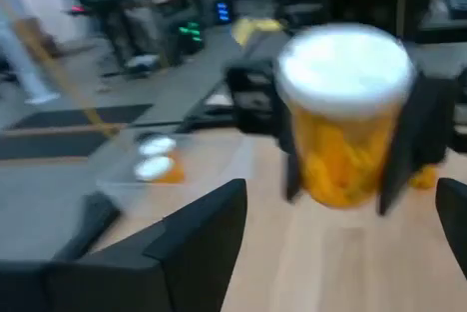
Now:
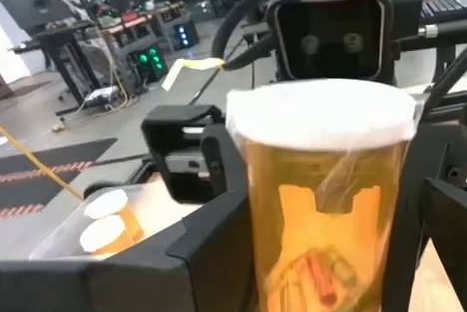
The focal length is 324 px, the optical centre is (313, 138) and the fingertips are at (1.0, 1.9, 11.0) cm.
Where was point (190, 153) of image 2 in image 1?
[254, 94]
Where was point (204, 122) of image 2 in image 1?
[266, 71]
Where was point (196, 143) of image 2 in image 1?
[258, 87]
